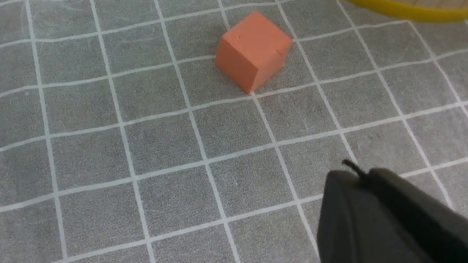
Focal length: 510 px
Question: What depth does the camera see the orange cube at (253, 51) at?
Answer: 13.0in

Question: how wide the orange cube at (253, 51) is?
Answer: 1.8in

